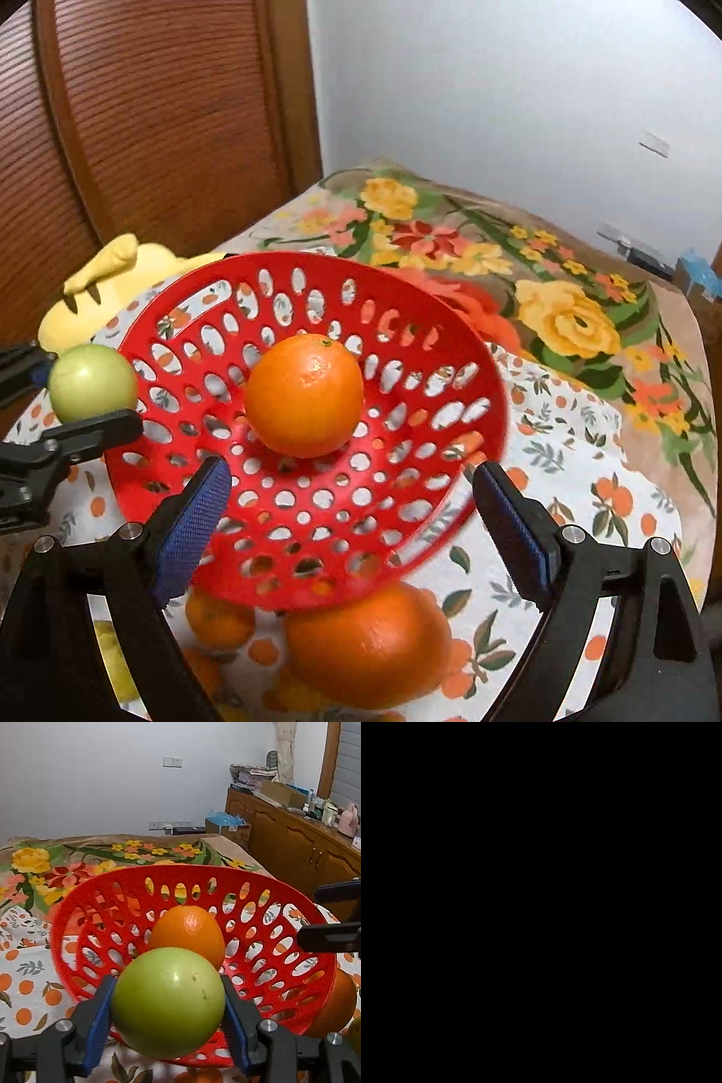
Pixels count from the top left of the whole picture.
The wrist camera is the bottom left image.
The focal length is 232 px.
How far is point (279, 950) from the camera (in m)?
0.301
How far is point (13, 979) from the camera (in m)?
0.230
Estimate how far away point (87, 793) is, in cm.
162.1
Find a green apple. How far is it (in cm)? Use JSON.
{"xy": [168, 1006], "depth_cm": 7.6}
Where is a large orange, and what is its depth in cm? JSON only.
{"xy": [188, 934], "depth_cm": 20.6}
